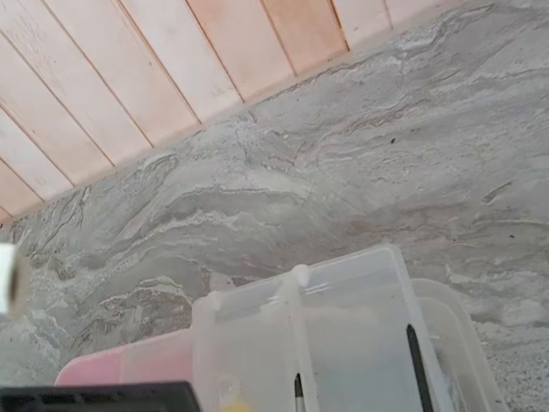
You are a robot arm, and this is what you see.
How far off is the spot at pixel (510, 306) from whoever took this picture? Tell me briefly.
Estimated at 38.6 cm.

Guess how far the spot at pixel (207, 209) is from the lens. Tell me briefly.
54.5 cm from the camera.

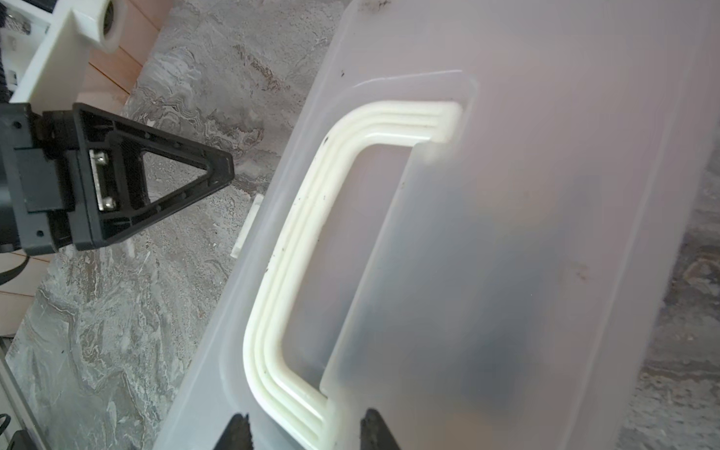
How far off is the spot at pixel (414, 47) from whoever took this picture? Tell me briefly.
Estimated at 14.2 cm.

Guess how far the spot at pixel (494, 248) is from the lens. Tell me briefly.
11.8 cm from the camera.

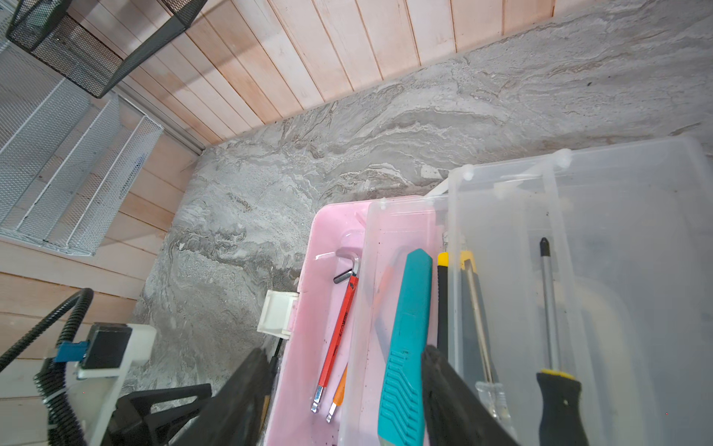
How far off is the spot at pixel (300, 68) from whoever took this picture? Tell me briefly.
Estimated at 54.2 cm.

Guess how far the spot at pixel (562, 159) is from the lens. Tell me briefly.
16.6 cm from the camera.

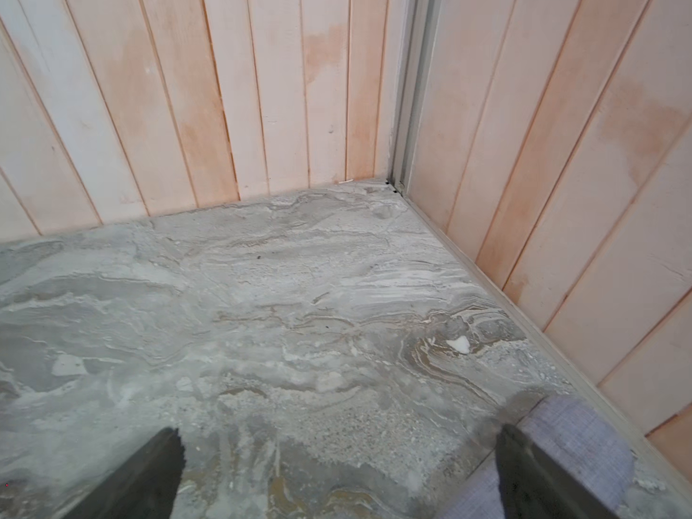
How far off is the spot at pixel (414, 5) from whoever took this picture? Tell me briefly.
Estimated at 45.0 cm.

Guess how far the spot at pixel (86, 322) is from the lens. Tell me briefly.
30.9 cm from the camera.

